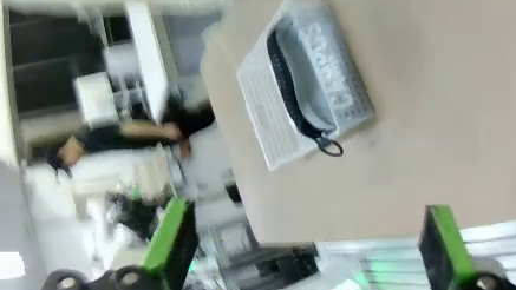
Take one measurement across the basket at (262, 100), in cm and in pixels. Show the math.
True size ≈ 19.5 cm
Edge pixels: (275, 13), (324, 147)
Apparent size = √((324 − 275)² + (147 − 13)²) = 143 px
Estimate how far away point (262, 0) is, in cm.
78.4
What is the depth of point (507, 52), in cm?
38.1
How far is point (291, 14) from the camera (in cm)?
58.1
